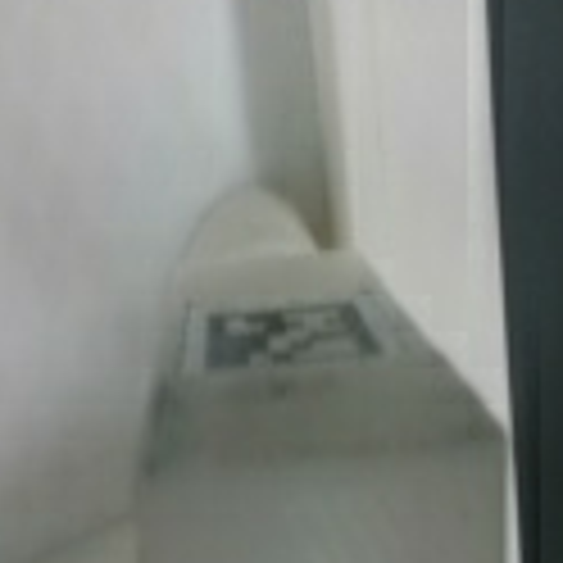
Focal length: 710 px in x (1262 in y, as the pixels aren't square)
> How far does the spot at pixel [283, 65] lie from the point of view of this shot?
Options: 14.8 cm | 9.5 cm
14.8 cm
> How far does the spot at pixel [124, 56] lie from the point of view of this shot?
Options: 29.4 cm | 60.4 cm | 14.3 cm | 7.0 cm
14.3 cm
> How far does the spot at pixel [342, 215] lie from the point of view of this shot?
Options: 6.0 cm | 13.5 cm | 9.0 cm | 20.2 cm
13.5 cm
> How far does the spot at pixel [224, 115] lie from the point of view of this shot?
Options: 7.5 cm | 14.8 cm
14.8 cm
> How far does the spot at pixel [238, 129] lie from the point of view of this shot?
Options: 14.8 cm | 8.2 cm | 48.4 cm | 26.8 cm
14.8 cm
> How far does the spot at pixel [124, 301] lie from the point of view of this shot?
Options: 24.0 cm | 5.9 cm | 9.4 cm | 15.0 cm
15.0 cm
